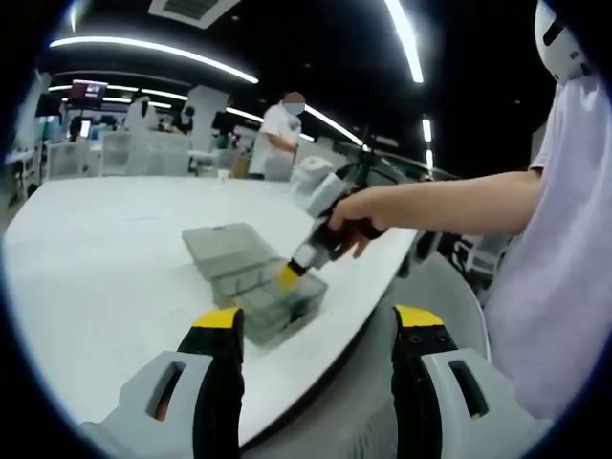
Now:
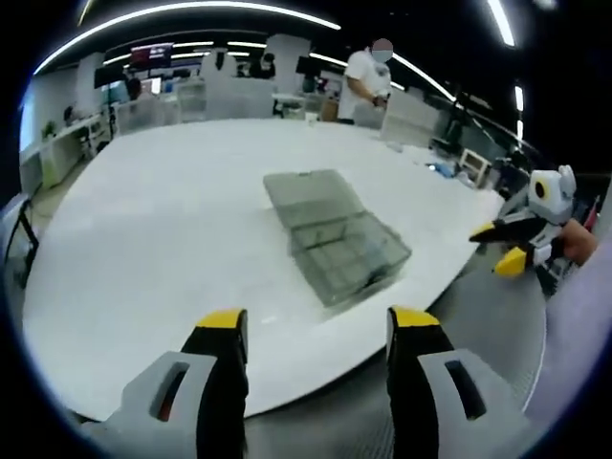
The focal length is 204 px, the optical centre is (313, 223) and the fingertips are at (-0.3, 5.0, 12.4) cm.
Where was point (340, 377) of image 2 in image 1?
[294, 405]
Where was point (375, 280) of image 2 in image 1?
[298, 315]
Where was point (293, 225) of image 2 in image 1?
[213, 275]
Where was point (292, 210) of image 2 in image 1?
[211, 263]
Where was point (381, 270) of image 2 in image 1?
[301, 304]
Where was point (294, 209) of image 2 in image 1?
[212, 262]
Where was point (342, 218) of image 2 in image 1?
[258, 264]
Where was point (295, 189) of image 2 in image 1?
[211, 243]
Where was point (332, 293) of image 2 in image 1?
[260, 332]
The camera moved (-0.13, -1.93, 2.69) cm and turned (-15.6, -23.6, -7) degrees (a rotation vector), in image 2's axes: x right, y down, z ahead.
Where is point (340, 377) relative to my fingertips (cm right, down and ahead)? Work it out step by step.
Same point in image 1: (294, 405)
Lens distortion: too large to triangulate
Depth ≈ 18.1 cm
Right of the camera ≈ 3.1 cm
Down from the camera ≈ 17.5 cm
From the fingertips = (right, down, depth) − fingertips = (3.1, 17.5, 18.1) − (-0.3, 5.0, 12.4) = (3.4, 12.5, 5.7) cm
If I closed now, would that point be between the fingertips? no
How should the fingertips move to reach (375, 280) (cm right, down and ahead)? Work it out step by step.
Same point in image 1: (298, 315)
Lens distortion: too large to triangulate
Depth ≈ 27.7 cm
Right of the camera ≈ 8.9 cm
Down from the camera ≈ 8.3 cm
From the fingertips = (right, down, depth) − fingertips = (8.9, 8.3, 27.7) − (-0.3, 5.0, 12.4) = (9.2, 3.3, 15.3) cm
If I closed now, would that point be between the fingertips? no
